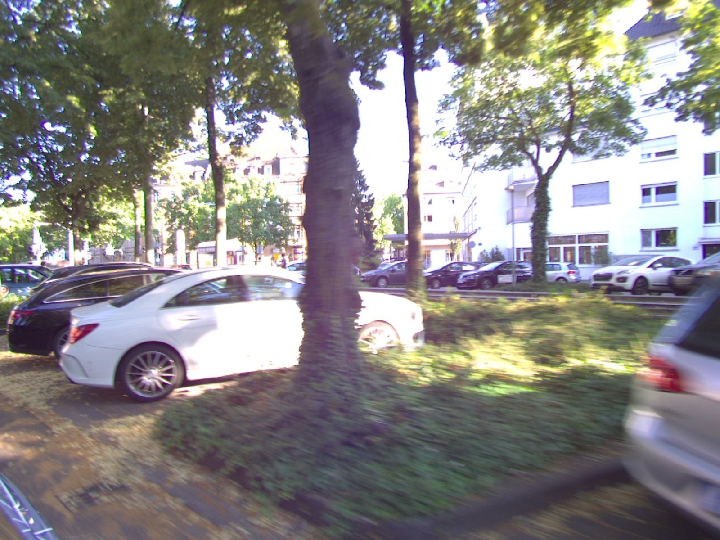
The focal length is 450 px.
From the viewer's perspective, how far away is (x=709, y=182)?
85.4 ft

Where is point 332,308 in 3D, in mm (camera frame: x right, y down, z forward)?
(-336, 469, 5579)

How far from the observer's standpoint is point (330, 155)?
3432 millimetres

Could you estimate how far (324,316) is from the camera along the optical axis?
5532 mm

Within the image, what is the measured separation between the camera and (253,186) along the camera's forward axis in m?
61.5

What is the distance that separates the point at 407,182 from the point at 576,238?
157 feet

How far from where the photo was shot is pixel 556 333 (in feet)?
15.9

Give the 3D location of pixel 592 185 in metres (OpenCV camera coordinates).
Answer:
(15.78, -5.55, 30.28)

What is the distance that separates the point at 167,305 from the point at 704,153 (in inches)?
1247

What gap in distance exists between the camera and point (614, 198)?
29285mm

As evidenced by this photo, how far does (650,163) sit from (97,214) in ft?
104

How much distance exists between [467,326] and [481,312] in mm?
501

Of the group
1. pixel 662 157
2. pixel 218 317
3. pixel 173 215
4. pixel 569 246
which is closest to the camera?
pixel 218 317

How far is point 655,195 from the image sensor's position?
2789 centimetres

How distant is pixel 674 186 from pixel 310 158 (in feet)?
115

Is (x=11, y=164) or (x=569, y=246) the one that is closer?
(x=11, y=164)

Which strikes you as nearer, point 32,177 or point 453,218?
point 32,177

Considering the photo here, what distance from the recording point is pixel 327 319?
218 inches

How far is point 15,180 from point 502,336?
2594 centimetres

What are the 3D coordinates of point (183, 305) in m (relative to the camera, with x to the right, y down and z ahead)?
(-2.00, 0.39, 5.09)

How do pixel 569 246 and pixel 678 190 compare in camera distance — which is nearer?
pixel 678 190

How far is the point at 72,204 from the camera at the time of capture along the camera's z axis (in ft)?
68.4

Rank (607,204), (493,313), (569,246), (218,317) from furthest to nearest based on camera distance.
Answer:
(569,246)
(607,204)
(493,313)
(218,317)
